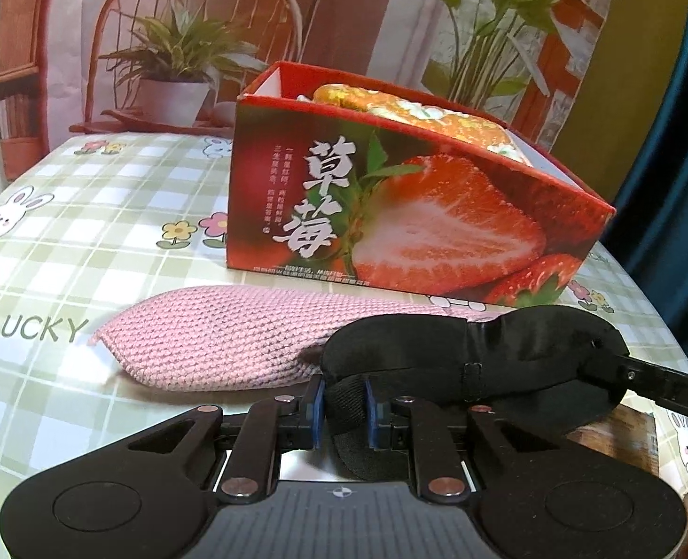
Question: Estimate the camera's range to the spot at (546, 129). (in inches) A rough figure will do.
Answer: Approximately 22 in.

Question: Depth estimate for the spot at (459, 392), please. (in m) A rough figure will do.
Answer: Estimated at 0.14 m.

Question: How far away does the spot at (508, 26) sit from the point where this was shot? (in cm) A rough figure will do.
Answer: 43 cm.

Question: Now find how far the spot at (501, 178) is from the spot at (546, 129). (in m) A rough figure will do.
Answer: They're about 0.49 m apart.

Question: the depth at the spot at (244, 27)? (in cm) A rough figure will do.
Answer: It's about 44 cm away.

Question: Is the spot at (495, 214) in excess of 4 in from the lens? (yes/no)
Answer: yes

